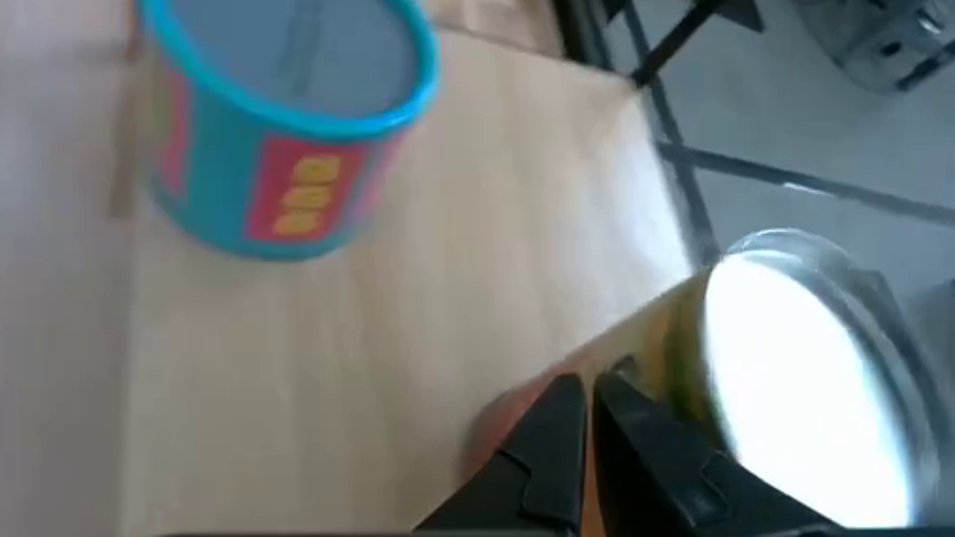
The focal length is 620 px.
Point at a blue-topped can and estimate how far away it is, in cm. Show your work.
Position in the image: (283, 108)
Edges: (153, 114), (420, 114)
Apparent span = 420 - 153 = 267 px
Physical span ≈ 5.7 cm
Depth = focal length · physical span / apparent span = 620 · 5.7 / 267 = 13.2 cm
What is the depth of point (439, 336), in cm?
18.4
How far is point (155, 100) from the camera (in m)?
0.13
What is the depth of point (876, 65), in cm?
283.7
